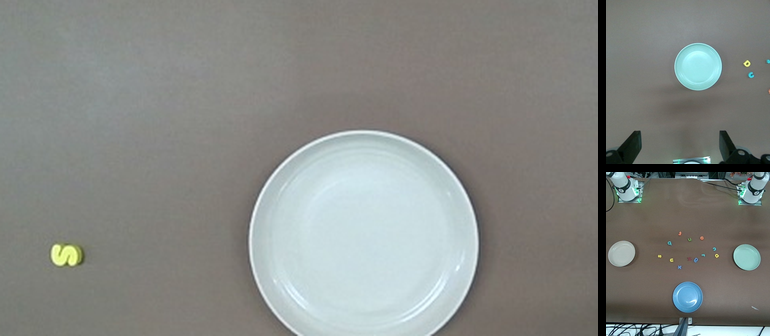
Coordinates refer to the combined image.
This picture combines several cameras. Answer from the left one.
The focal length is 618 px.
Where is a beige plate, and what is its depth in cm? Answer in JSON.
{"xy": [362, 244], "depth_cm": 55.2}
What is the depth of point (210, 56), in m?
0.541
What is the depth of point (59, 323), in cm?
57.6
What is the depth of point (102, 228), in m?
0.563
